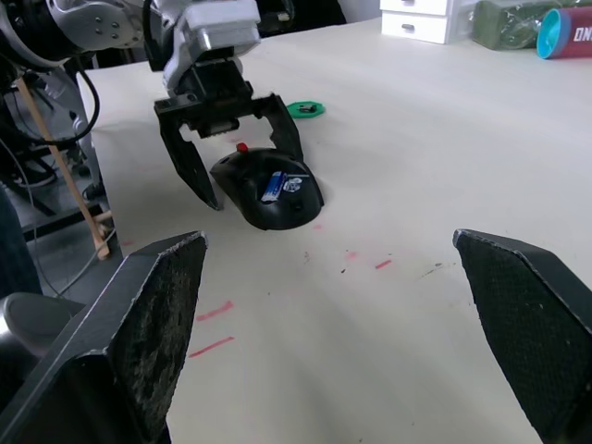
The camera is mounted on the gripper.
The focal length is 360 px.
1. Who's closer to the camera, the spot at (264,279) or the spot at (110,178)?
spot at (264,279)
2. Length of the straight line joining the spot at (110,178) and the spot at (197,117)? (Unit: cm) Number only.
12.0
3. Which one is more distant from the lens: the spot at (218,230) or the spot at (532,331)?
spot at (218,230)
